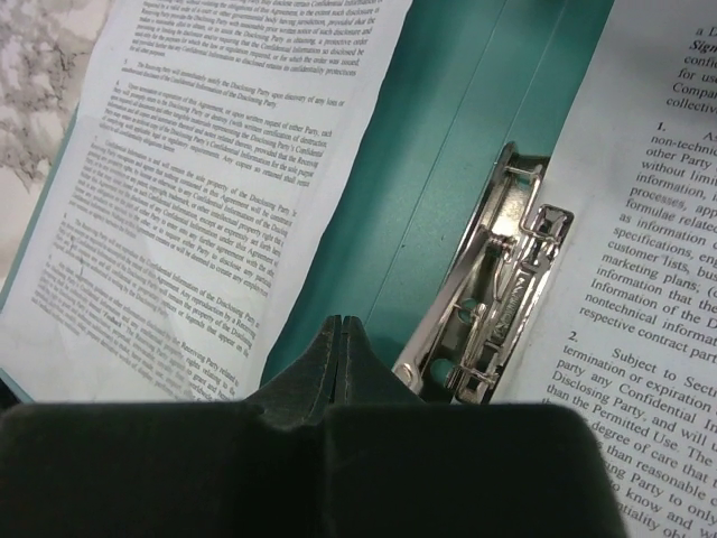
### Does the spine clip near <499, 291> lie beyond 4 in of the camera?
yes

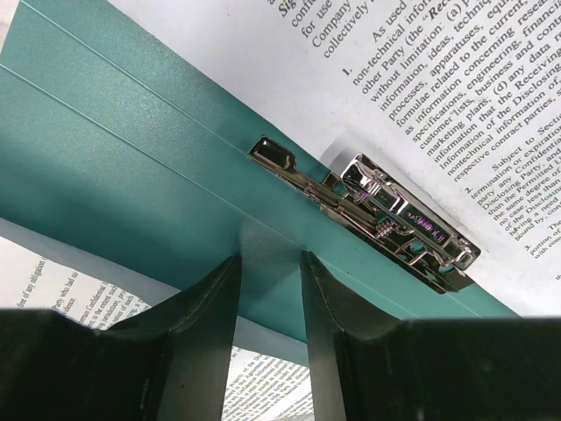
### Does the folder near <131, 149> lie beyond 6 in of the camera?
no

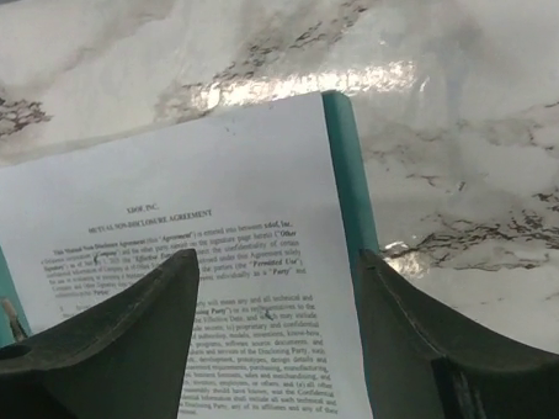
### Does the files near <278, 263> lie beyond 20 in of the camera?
no

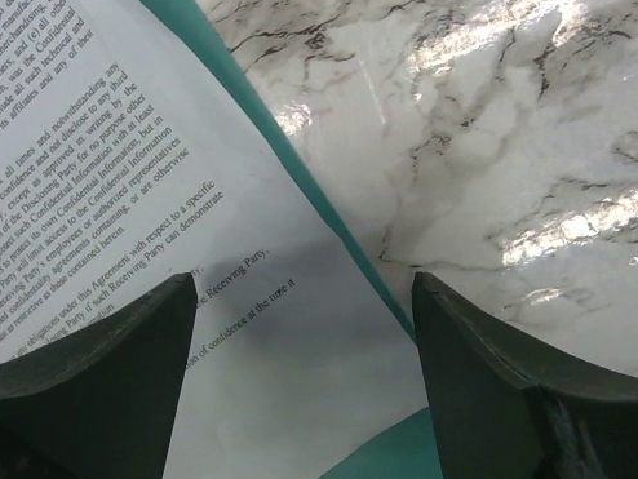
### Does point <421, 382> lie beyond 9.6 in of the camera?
no

